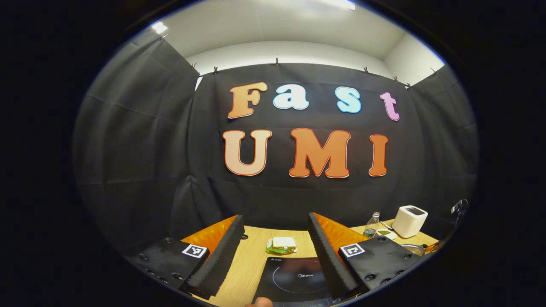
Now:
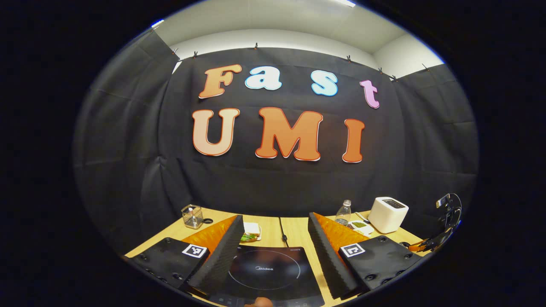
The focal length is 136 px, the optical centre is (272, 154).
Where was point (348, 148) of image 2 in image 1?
[373, 162]
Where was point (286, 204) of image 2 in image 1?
hidden
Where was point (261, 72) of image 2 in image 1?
[287, 90]
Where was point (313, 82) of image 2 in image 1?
[338, 100]
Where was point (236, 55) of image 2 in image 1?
[259, 72]
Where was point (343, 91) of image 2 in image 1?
[366, 106]
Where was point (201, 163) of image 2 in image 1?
[234, 183]
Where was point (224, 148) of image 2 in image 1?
[257, 169]
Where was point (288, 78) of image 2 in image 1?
[314, 96]
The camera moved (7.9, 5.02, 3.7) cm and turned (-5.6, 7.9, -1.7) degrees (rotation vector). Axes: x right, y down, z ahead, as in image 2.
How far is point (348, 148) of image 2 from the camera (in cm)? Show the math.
Same point in image 1: (373, 162)
Lens distortion: too large to triangulate
Depth by eye: about 72.3 cm
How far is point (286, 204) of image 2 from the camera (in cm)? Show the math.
Same point in image 1: hidden, so can't triangulate
Depth by eye: about 74.2 cm
